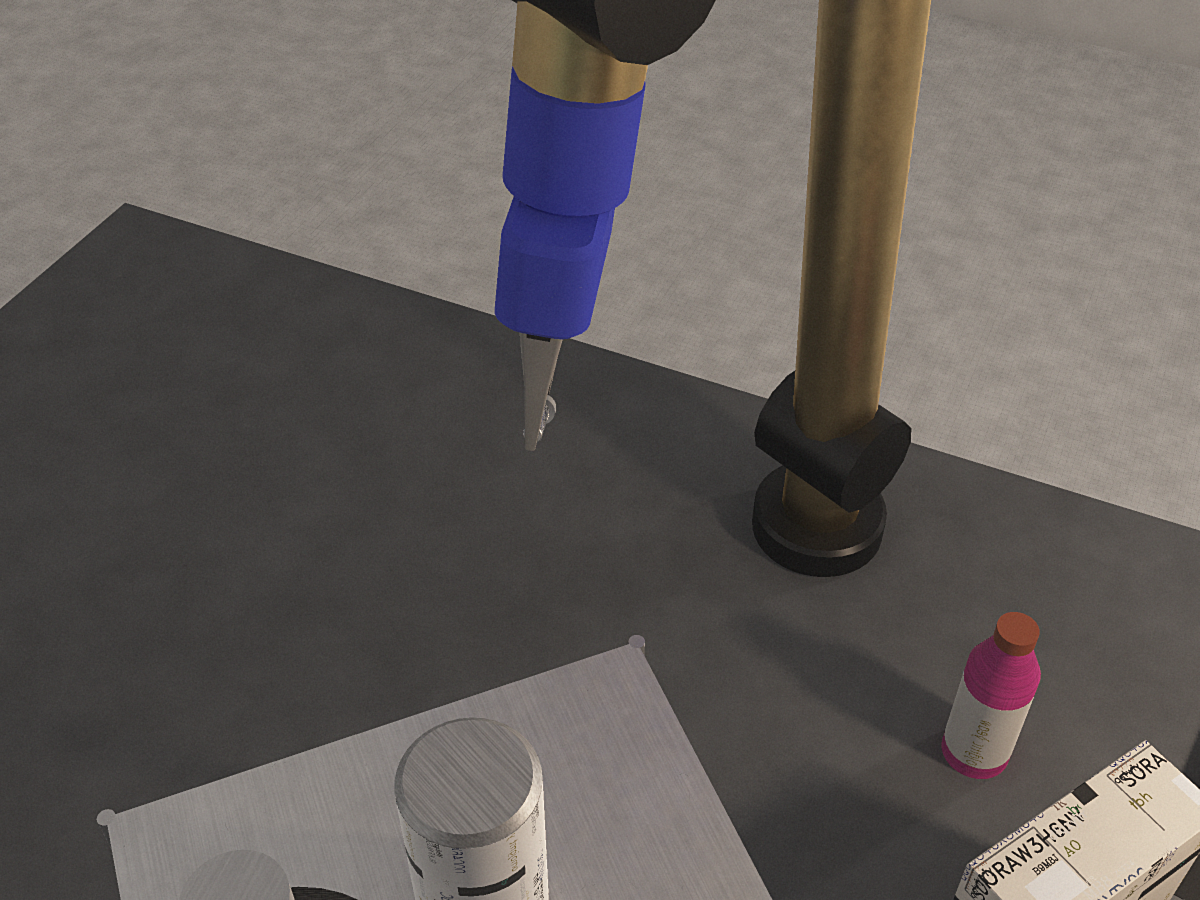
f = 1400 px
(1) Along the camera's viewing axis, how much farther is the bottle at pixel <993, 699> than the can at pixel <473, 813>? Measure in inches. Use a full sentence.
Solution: The depth gap between the can at pixel <473, 813> and the farther bottle at pixel <993, 699> is 16.4 inches.
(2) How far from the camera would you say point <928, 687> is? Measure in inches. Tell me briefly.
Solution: From the lens, point <928, 687> is about 45.7 inches away.
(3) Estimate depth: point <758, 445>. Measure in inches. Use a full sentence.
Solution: Seen from the camera, point <758, 445> lies at a depth of 47.6 inches.
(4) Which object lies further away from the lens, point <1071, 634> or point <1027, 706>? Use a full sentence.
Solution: Of the two, point <1071, 634> and point <1027, 706>, the farther is point <1071, 634>.
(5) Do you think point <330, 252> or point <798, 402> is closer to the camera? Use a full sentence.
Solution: Out of point <330, 252> and point <798, 402>, closest to the camera is point <798, 402>.
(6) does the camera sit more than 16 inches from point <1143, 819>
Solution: Yes
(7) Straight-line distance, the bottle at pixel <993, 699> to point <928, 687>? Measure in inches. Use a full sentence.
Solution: The straight-line distance between the bottle at pixel <993, 699> and point <928, 687> is 5.3 inches.
